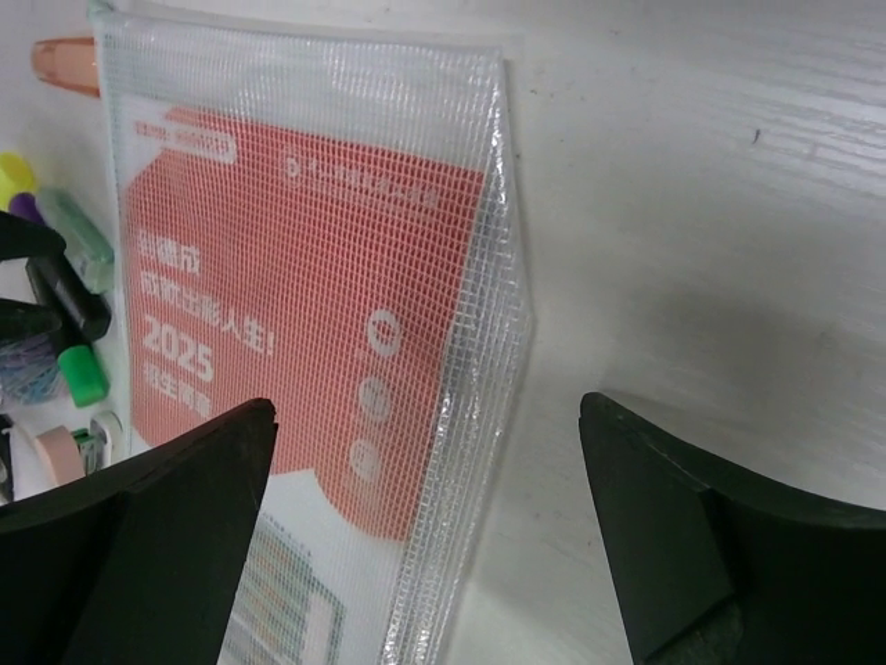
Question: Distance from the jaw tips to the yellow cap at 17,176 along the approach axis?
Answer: Estimated 21.9 cm.

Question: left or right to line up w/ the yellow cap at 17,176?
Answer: That's left.

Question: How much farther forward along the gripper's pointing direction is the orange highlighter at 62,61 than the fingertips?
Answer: 20.3 cm forward.

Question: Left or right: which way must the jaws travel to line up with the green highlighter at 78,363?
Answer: It's left for the green highlighter at 78,363.

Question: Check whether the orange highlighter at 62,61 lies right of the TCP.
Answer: Nope.

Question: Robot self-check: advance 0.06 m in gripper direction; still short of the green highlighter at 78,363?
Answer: Yep.

